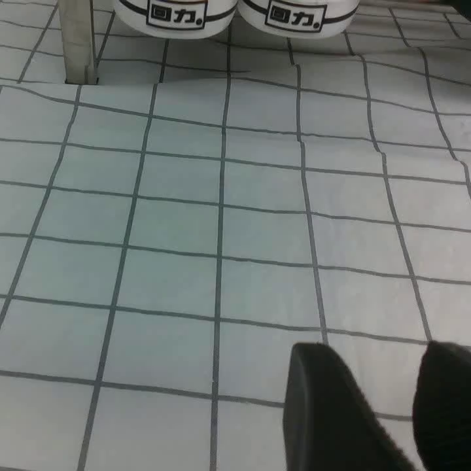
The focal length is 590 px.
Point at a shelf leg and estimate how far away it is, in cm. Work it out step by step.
Location: (77, 39)
Edges: (62, 43), (94, 40)
Size in pixels = √((94 − 62)² + (43 − 40)²) = 32 px
True size ≈ 2.1 cm
Depth = focal length × true size / size in pixels = 590 × 2.1 / 32 = 38.7 cm
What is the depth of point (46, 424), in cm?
22.8
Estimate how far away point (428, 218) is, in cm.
32.3
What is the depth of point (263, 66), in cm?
43.1
